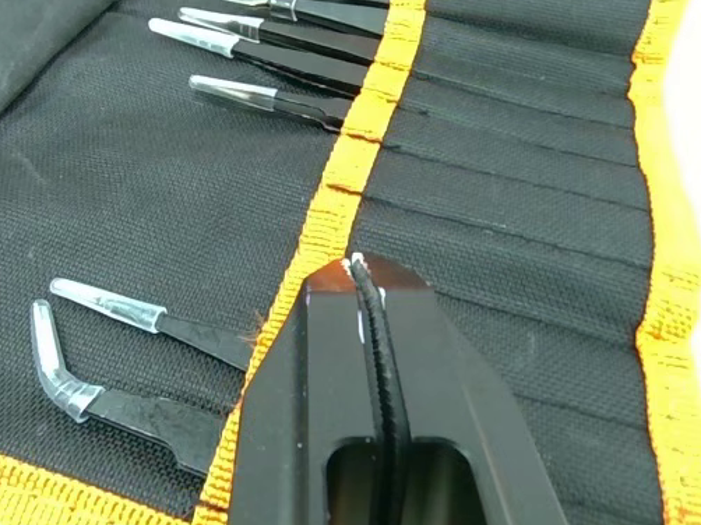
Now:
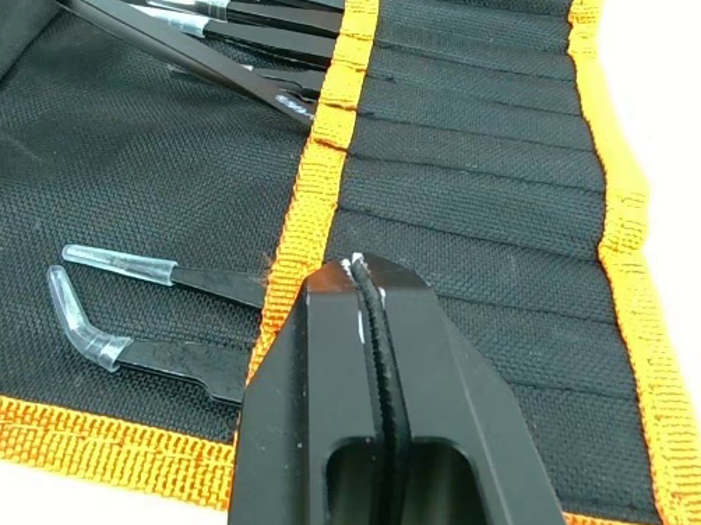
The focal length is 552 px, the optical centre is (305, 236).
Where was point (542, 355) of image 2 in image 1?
[553, 457]
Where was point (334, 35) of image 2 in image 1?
[368, 62]
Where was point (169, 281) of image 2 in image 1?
[154, 328]
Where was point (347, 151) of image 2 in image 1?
[362, 197]
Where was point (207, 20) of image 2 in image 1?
[237, 39]
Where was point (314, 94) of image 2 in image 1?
[338, 123]
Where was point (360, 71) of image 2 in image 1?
[391, 102]
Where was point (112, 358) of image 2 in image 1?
[80, 407]
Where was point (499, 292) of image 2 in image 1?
[512, 377]
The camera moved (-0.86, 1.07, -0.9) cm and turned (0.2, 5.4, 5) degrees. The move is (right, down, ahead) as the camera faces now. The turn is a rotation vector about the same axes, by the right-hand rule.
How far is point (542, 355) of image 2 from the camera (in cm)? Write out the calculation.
Match in image 1: (553, 457)
Lens distortion: small
Without the rotation = (553, 457) rotated by (-0.2, -5.4, -5) degrees = (511, 431)
Shift in y = 431 - 355 = 76 px
Pixels from centre = 431 - 236 = 195 px
Depth = (focal length * move down - pixels from centre * move ahead) / shift = (552 * 1.07 - 195 * (-0.9)) / 76 = (590.64 - (-175.5)) / 76 = 766.14 / 76 = 10.1 cm
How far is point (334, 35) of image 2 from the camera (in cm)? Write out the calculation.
Match in image 1: (368, 62)
Lens distortion: small
Without the rotation = (368, 62) rotated by (-0.2, -5.4, -5) degrees = (301, 62)
Shift in x = 301 - 334 = -33 px
Pixels from centre = 301 - 305 = -4 px
Depth = (focal length * move right - pixels from centre * move ahead) / shift = (552 * (-0.86) - (-4) * (-0.9)) / (-33) = (-474.72 - 3.6) / (-33) = -478.32 / (-33) = 14.5 cm
